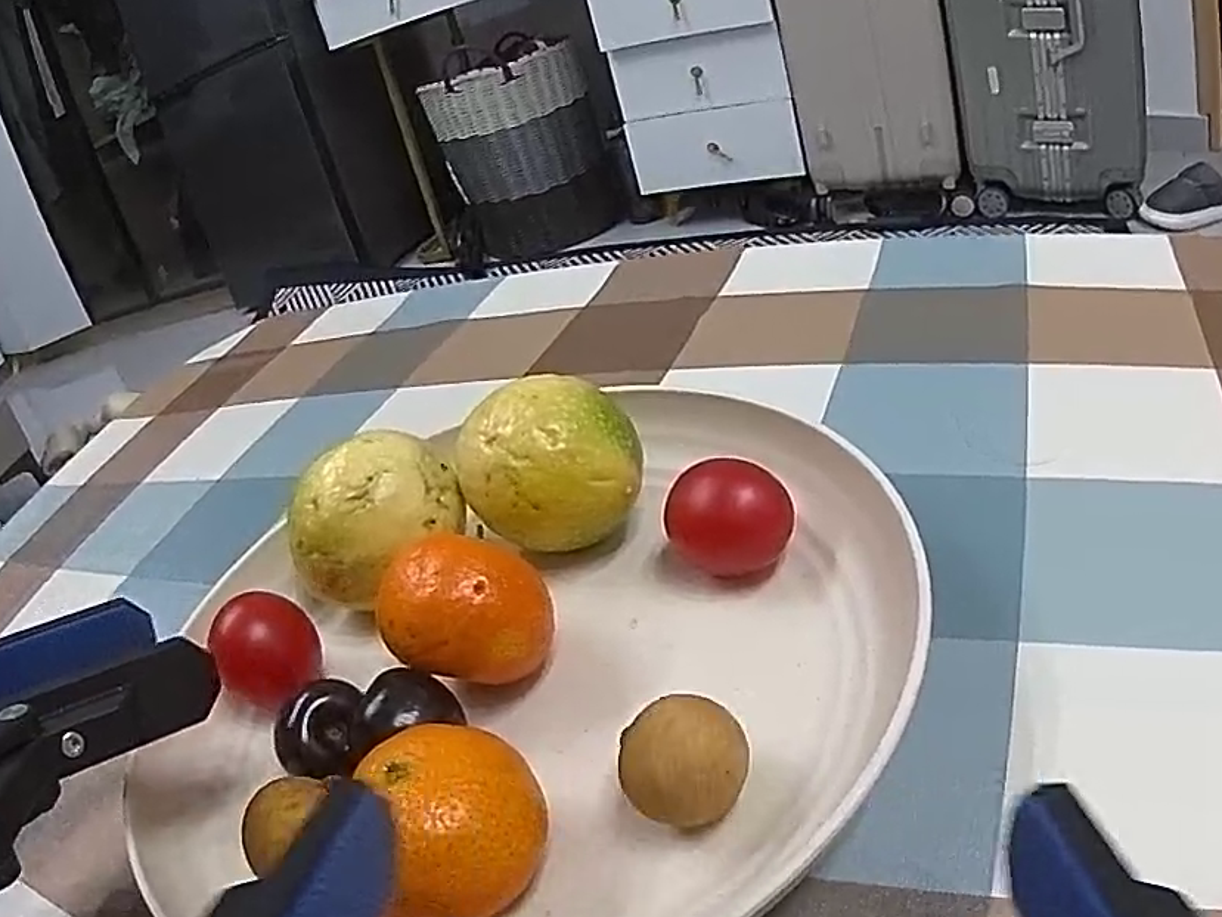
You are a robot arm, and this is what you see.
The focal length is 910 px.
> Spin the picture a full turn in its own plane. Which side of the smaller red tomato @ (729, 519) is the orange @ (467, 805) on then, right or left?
left
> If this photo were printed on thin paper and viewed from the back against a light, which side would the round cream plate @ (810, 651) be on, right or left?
left
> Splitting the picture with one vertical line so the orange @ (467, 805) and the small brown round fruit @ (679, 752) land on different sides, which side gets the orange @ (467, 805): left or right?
left
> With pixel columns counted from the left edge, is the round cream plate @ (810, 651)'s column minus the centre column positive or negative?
positive
